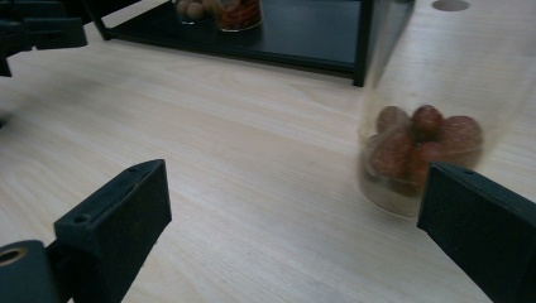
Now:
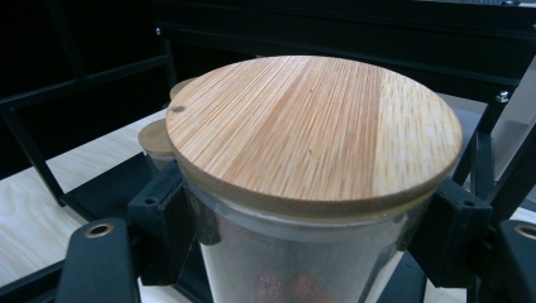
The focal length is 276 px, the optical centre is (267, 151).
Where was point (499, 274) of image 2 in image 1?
out of view
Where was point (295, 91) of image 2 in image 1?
out of view
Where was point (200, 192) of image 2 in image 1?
out of view
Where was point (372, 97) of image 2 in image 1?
out of view
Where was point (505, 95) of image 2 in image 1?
out of view
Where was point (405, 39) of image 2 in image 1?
out of view
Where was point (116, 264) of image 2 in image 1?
on the gripper
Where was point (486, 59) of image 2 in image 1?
out of view
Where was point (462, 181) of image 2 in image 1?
out of view
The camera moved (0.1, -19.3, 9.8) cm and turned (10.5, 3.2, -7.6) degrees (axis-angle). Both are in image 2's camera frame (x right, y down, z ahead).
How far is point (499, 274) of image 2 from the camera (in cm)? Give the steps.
In image 1: out of view, so can't triangulate
Estimated depth ≈ 6.0 cm
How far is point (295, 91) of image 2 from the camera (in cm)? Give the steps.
In image 1: out of view, so can't triangulate
Estimated depth ≈ 7.6 cm
